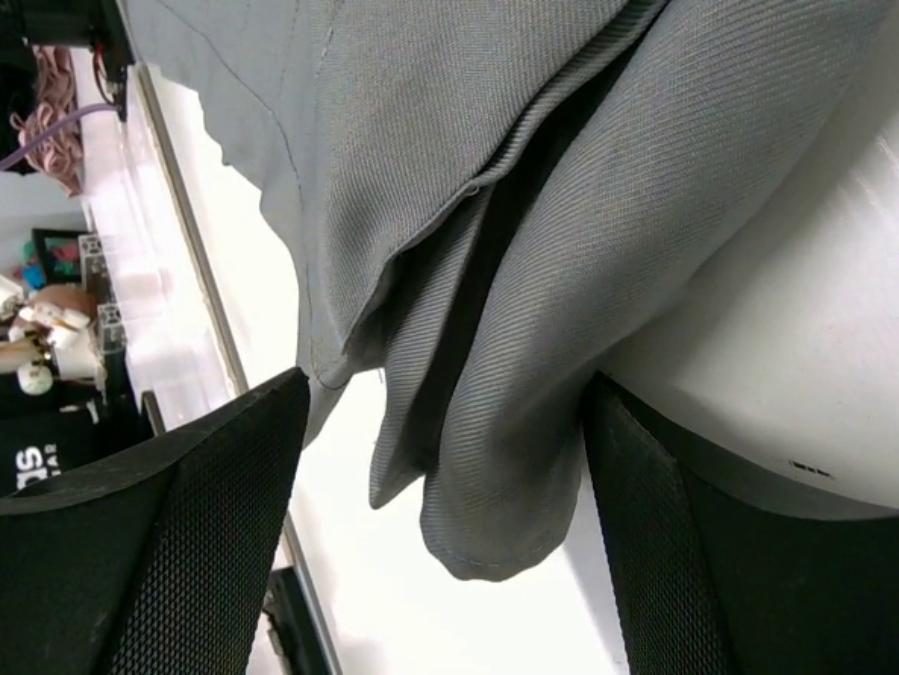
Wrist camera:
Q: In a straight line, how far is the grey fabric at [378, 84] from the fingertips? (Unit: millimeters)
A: roughly 73 mm
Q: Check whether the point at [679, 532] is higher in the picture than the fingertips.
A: no
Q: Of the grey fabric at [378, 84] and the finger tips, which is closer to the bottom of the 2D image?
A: the finger tips
